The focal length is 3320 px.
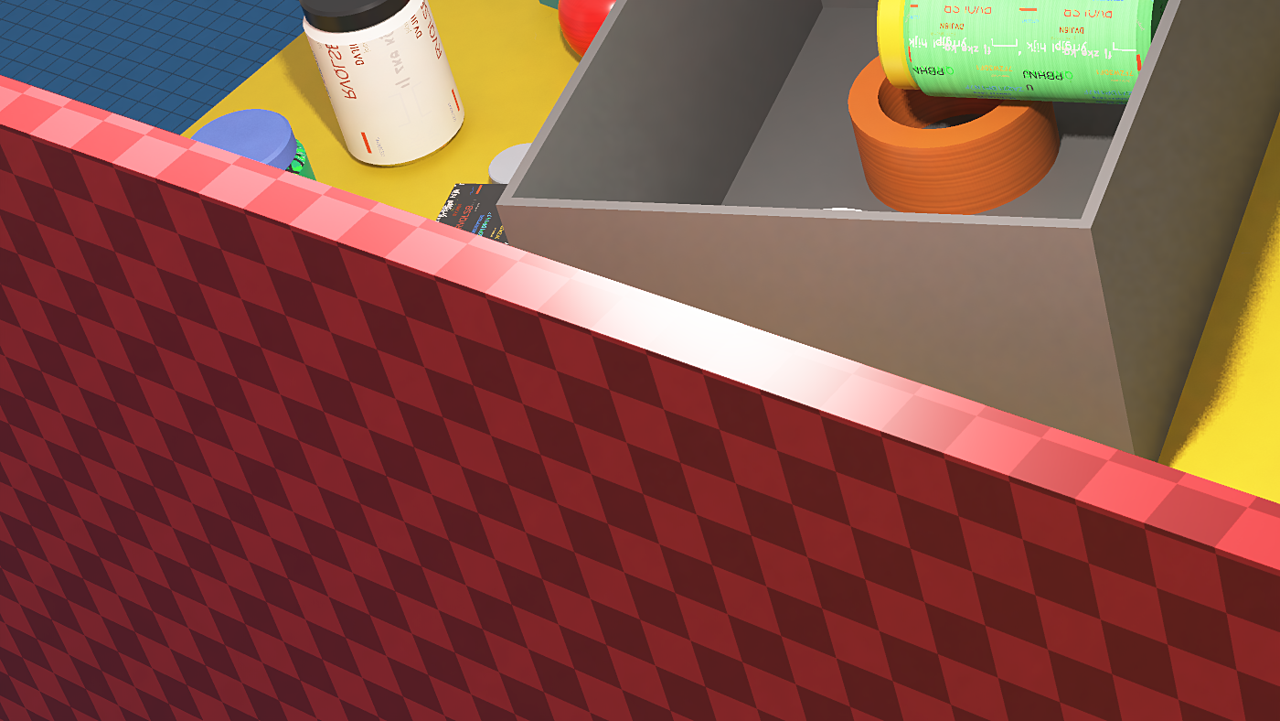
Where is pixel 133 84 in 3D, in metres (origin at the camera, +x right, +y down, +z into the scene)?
(-0.530, -0.288, 3.476)

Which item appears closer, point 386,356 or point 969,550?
point 969,550

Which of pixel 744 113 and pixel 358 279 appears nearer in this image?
pixel 358 279

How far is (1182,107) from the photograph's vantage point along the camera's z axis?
1625 millimetres

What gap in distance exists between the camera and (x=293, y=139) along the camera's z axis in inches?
72.08

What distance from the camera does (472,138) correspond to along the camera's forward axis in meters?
1.971

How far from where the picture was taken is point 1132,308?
5.129 ft

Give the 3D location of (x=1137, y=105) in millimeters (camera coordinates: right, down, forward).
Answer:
(233, -119, 1555)

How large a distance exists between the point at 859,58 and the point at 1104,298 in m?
0.446

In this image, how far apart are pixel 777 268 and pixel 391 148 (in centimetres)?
43.5

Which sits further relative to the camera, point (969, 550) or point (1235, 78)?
point (1235, 78)

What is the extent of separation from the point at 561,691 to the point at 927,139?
73.6 centimetres

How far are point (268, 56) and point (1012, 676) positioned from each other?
2.618m

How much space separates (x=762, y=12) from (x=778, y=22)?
24mm

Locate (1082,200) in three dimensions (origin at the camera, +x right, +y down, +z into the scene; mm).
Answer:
(237, -86, 1783)

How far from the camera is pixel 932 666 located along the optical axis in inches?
36.94

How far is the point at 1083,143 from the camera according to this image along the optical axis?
182.1 centimetres

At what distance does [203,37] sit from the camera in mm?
3515

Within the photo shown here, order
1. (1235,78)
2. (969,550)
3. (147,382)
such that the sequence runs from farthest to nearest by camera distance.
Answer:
(1235,78)
(147,382)
(969,550)

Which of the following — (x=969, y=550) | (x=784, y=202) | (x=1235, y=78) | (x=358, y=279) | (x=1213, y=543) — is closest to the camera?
(x=1213, y=543)

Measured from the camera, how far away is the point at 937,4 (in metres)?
1.743

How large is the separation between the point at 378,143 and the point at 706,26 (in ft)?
0.770

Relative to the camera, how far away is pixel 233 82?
343.2 centimetres
